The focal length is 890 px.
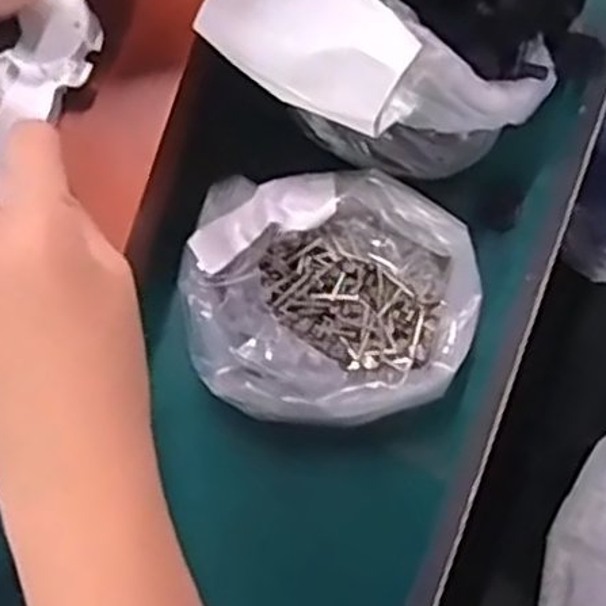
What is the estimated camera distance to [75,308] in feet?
0.86

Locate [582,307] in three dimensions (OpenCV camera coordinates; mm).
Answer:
(175, 1, 579)

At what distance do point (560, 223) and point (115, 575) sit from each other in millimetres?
241

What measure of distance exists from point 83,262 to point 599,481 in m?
0.25

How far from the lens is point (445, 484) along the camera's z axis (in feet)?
1.23

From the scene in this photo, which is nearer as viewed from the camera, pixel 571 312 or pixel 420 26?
pixel 420 26

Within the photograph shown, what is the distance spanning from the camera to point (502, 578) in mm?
498

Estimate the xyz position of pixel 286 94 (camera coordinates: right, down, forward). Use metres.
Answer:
(-0.006, -0.079, 0.331)

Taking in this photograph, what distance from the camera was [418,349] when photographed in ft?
1.19

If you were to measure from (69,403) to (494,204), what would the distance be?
210 millimetres

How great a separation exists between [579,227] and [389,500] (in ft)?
0.94

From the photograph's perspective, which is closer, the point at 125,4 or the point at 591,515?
the point at 125,4

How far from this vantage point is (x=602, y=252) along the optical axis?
58.7cm

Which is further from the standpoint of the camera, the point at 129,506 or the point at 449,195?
the point at 449,195

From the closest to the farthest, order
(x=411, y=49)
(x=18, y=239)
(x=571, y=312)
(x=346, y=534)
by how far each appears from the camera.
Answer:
(x=18, y=239)
(x=411, y=49)
(x=346, y=534)
(x=571, y=312)

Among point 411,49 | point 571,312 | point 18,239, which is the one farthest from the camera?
point 571,312

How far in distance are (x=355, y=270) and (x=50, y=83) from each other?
0.471ft

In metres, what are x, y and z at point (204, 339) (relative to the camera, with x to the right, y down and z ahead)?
(-0.039, 0.014, 0.355)

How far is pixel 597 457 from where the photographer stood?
0.41 meters

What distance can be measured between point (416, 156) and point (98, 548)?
0.19m

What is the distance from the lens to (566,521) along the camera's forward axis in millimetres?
408

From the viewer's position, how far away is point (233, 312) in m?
0.36

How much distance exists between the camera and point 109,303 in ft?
0.90
